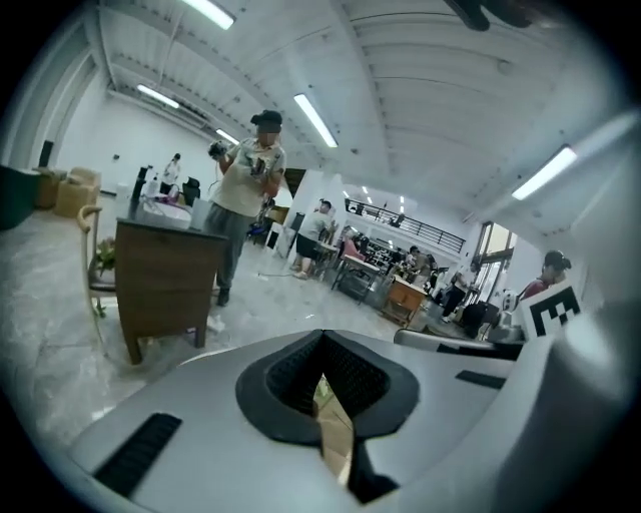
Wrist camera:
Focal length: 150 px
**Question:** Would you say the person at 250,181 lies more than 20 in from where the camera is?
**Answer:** yes

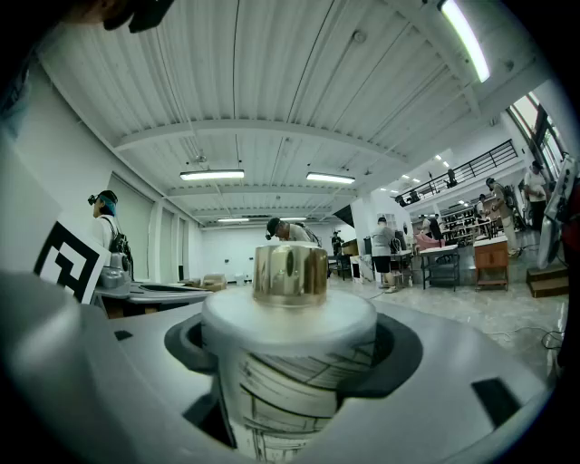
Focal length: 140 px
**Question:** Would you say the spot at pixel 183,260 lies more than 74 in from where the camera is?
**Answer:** yes

